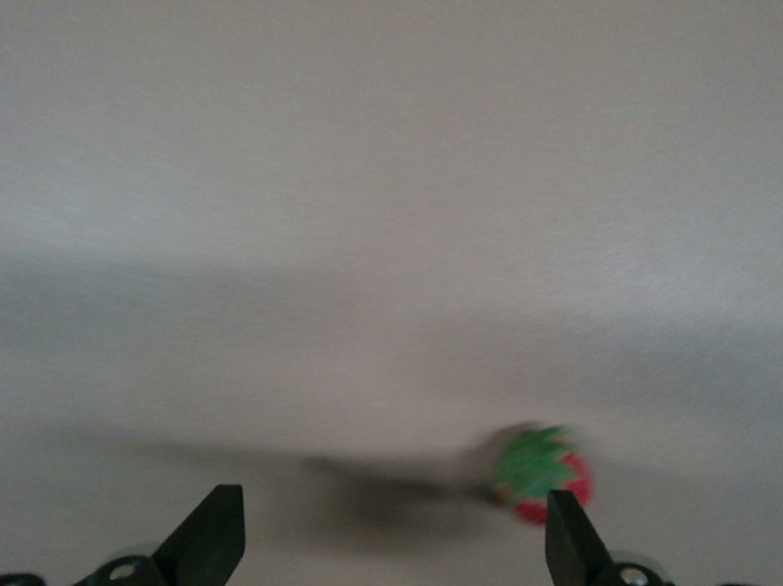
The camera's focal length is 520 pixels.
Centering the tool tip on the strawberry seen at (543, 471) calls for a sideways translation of 47 mm to the right.
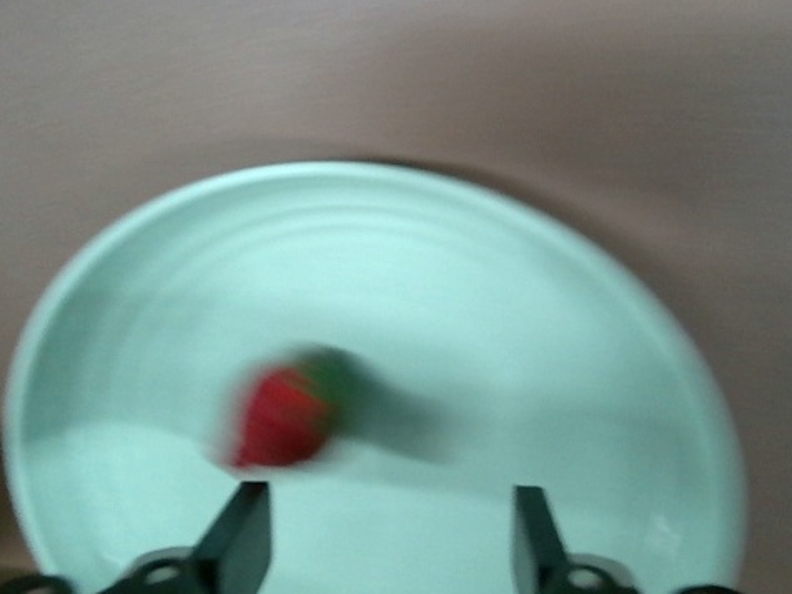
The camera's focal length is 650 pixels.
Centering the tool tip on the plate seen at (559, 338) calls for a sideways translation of 44 mm to the right.
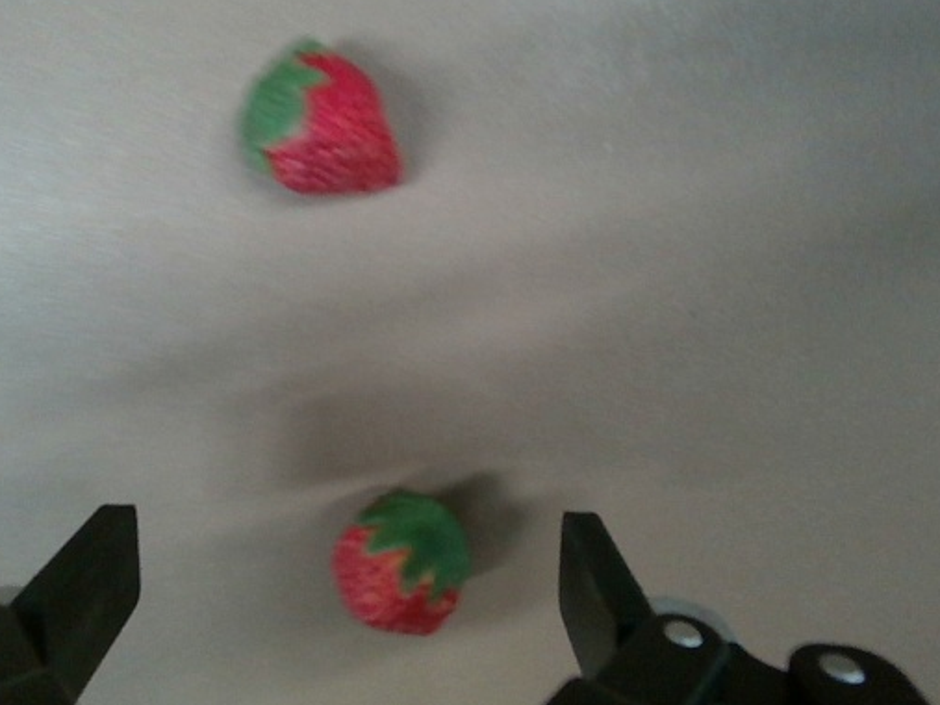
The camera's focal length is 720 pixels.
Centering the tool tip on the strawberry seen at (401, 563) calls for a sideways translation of 12 mm to the right.
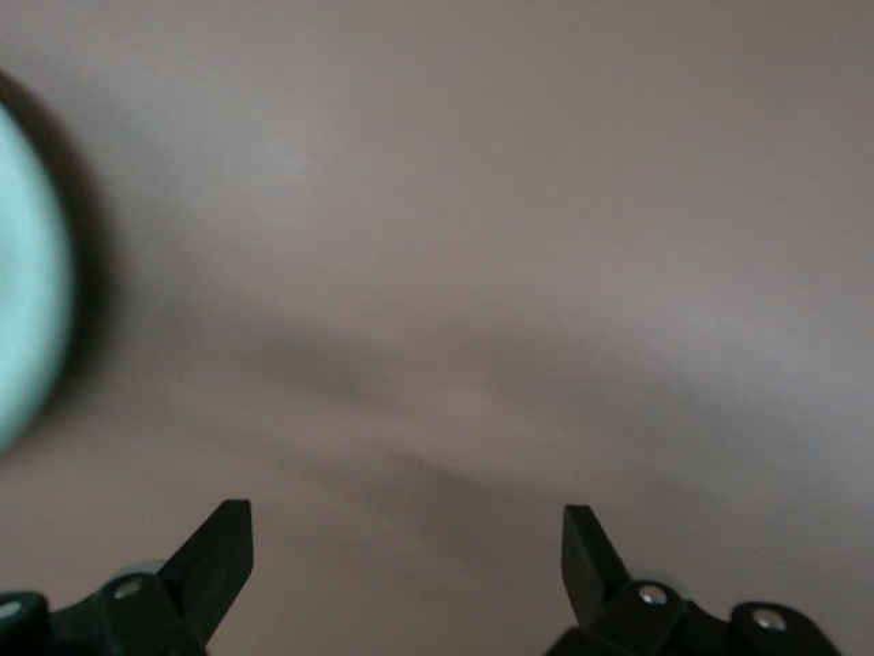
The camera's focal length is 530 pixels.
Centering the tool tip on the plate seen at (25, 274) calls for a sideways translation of 167 mm to the left.
